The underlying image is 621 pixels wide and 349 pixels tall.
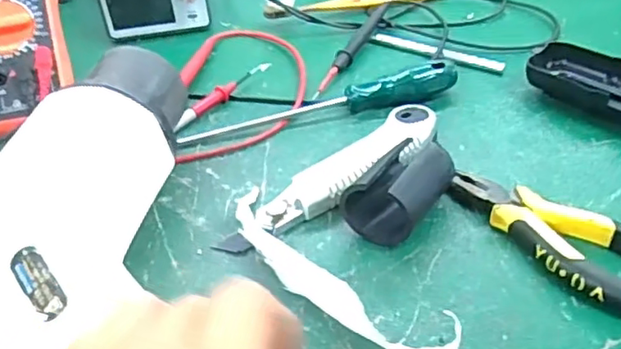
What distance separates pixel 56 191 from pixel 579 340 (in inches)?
11.40

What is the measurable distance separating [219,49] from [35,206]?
27.1cm

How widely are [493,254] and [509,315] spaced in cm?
4.4

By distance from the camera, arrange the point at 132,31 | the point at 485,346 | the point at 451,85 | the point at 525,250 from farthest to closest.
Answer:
the point at 132,31, the point at 451,85, the point at 525,250, the point at 485,346

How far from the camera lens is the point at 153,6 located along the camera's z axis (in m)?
0.584

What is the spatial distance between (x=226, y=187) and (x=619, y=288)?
23.9 centimetres

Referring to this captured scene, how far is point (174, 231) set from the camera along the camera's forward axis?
38.0 centimetres

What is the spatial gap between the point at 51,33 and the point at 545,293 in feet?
1.306

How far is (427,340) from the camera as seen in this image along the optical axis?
1.014ft

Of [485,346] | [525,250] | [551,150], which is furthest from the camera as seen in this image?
[551,150]

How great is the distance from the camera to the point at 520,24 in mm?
574

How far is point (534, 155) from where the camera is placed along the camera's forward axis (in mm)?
420

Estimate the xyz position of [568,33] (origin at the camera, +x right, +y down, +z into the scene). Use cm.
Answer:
(22.8, -12.4, 55.2)

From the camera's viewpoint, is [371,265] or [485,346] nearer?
[485,346]

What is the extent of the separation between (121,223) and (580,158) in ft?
0.973

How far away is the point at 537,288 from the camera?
1.083 ft

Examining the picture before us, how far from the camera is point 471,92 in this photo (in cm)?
48.7

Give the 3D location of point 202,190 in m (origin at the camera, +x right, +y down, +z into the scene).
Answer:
(-0.071, 0.011, 0.412)

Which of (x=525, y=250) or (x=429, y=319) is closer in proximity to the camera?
(x=429, y=319)

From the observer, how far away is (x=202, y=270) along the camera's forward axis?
13.97 inches

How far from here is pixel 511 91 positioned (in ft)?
1.599

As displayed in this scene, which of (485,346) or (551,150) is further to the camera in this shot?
(551,150)

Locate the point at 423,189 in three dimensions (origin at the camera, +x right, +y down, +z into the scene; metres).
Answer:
(0.063, 0.008, 0.346)
